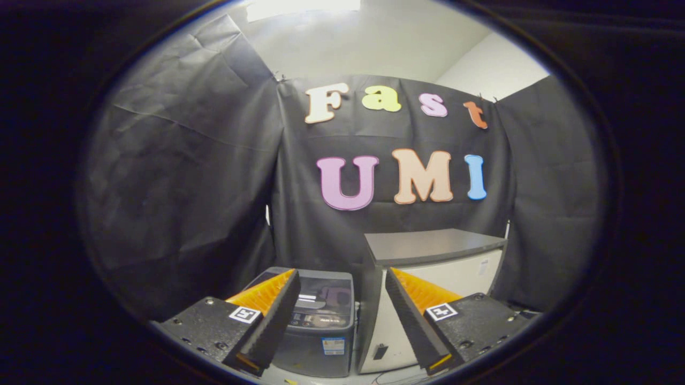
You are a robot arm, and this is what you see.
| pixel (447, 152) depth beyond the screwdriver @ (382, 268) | Not in view. |
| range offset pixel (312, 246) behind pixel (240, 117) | 27.3 centimeters. |
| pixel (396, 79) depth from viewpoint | 79.8 centimeters. |
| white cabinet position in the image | (447, 276) |
